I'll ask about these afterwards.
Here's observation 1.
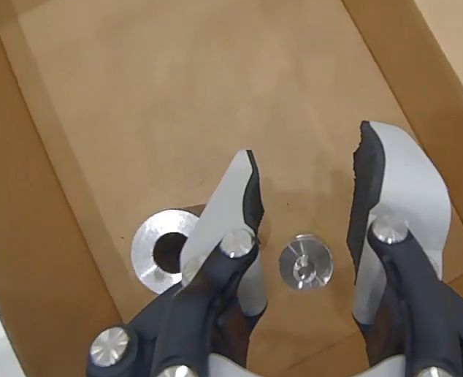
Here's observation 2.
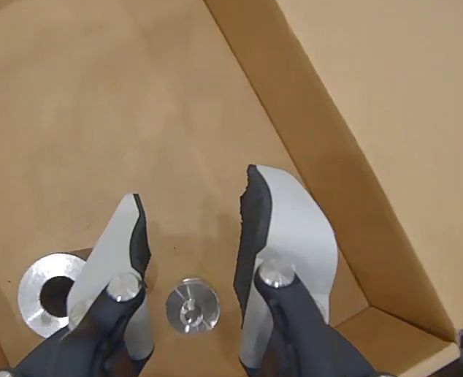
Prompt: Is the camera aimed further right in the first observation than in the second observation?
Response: no

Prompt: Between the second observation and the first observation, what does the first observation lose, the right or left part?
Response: right

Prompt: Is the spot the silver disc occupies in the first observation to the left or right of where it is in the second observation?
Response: right

